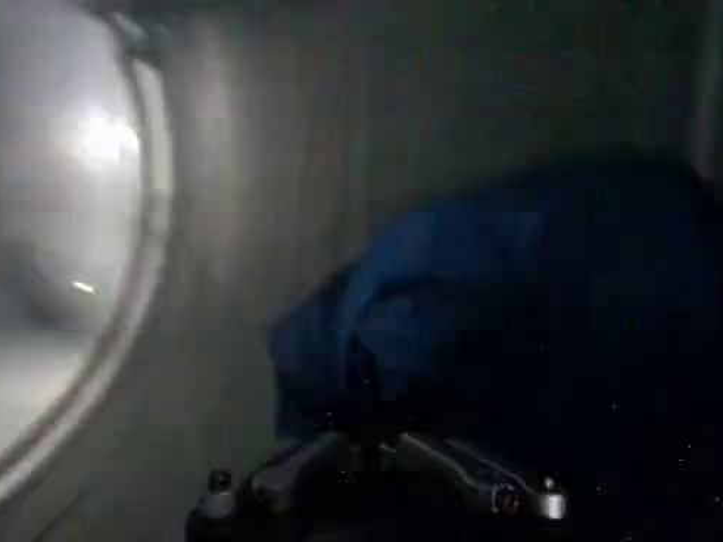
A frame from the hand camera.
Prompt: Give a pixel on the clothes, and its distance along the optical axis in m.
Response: x=529, y=310, 0.20 m

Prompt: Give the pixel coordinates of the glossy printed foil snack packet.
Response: Not found.

